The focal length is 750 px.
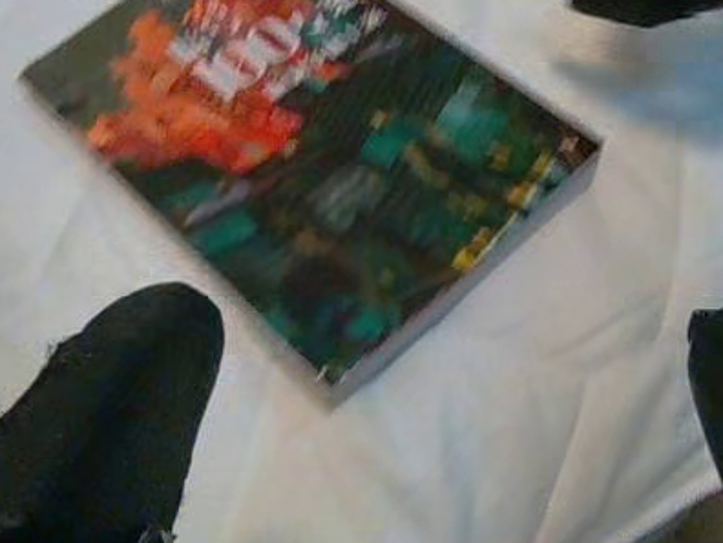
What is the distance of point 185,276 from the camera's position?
28.1 centimetres

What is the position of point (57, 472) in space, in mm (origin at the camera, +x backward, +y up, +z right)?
(-63, -17, -25)

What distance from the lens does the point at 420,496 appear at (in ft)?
0.822

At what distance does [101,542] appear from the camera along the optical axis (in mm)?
67

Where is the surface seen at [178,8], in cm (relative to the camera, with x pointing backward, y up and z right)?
(-33.8, 11.9, -8.3)

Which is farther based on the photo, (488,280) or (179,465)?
(488,280)

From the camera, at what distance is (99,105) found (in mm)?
314

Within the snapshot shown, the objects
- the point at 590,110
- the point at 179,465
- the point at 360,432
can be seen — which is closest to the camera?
the point at 179,465

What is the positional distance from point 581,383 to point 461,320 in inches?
1.94

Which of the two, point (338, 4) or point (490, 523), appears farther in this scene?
point (338, 4)

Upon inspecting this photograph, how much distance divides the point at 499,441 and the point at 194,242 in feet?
0.433

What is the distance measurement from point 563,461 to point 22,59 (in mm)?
294

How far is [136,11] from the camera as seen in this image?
339mm

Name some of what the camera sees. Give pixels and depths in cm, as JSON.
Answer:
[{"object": "book", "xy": [309, 139], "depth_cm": 30.0}]

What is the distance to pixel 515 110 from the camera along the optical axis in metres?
0.298

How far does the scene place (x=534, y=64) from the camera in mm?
329

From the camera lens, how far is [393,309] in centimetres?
26.0

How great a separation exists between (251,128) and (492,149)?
0.319ft
